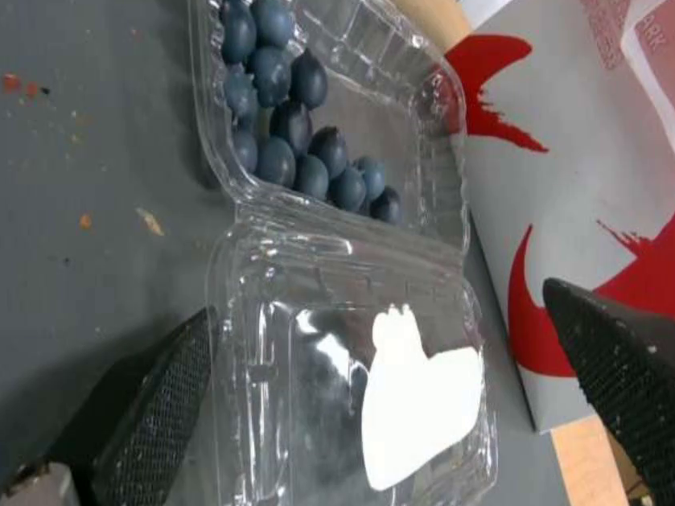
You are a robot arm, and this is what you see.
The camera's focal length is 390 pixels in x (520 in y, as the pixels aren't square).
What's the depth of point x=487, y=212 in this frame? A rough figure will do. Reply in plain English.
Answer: Close to 36 centimetres.
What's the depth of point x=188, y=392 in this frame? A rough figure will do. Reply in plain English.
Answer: Close to 10 centimetres.
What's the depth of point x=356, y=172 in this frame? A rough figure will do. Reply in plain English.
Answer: Close to 19 centimetres.
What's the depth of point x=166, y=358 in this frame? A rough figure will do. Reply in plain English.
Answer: Close to 9 centimetres.
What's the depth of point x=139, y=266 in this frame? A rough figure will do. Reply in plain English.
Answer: Close to 12 centimetres.
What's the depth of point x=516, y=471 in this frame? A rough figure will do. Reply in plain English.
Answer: Close to 28 centimetres.
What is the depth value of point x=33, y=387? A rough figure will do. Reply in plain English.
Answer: Around 9 centimetres.
